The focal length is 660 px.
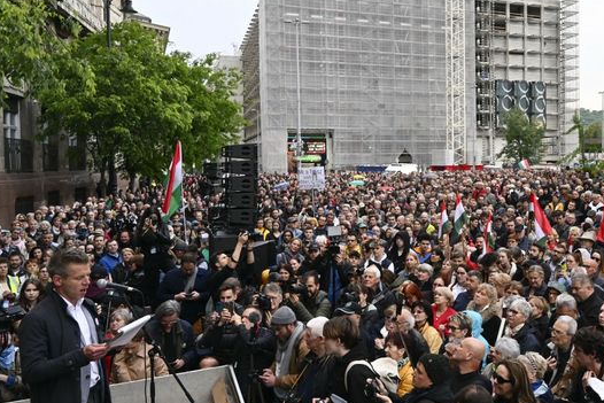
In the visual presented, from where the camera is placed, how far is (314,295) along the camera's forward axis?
949 cm

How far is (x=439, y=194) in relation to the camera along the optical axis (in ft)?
92.8

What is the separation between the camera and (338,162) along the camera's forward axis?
7385 cm

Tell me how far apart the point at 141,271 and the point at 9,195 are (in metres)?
15.0

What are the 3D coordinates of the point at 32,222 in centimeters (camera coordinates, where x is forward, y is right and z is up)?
(2094, -764, -59)

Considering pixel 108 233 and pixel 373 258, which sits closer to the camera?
pixel 373 258

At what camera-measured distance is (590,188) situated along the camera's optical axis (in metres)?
25.2

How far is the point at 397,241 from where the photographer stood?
1448cm

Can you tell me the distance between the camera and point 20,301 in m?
9.79

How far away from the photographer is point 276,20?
69799 millimetres

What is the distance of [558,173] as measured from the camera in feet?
119

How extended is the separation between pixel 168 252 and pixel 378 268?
452 cm

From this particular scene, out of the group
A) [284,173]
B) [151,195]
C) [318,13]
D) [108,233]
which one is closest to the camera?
[108,233]

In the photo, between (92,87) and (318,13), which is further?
(318,13)

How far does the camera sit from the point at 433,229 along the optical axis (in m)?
16.9

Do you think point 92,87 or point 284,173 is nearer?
point 92,87

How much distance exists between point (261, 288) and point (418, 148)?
68869 mm

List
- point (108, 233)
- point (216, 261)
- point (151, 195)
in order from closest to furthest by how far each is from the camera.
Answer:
point (216, 261)
point (108, 233)
point (151, 195)

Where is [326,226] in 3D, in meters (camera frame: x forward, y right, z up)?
(17.71, 0.75, -0.67)

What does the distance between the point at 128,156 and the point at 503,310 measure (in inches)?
940

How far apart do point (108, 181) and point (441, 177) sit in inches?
779

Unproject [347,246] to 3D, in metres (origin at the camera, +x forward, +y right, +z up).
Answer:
(13.90, 1.02, -0.94)

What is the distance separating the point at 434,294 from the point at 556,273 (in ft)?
6.95
